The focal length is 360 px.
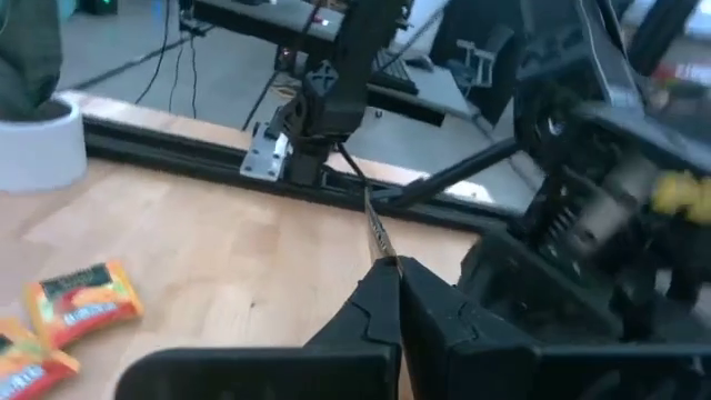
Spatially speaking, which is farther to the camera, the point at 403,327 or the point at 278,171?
the point at 278,171

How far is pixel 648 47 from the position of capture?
1.423 ft

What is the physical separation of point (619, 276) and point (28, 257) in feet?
1.356

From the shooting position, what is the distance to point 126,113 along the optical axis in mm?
543

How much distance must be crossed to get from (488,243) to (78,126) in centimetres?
42.7

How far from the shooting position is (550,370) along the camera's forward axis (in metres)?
0.035

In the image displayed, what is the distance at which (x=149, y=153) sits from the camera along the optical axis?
44.8 centimetres

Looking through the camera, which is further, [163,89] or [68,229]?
[163,89]

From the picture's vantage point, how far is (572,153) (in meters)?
0.139

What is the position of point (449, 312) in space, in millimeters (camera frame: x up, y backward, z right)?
(-21, -69, 18)

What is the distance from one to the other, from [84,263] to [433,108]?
78.6 cm

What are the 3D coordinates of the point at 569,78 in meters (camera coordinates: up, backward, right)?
(0.070, -0.199, 0.118)

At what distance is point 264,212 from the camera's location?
444 mm

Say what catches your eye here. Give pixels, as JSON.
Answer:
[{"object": "thin tea sachet", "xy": [376, 227]}]

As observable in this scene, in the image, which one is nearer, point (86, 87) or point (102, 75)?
point (86, 87)

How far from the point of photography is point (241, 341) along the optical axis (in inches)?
11.49

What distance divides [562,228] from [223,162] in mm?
432

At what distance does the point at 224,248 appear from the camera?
0.374 meters
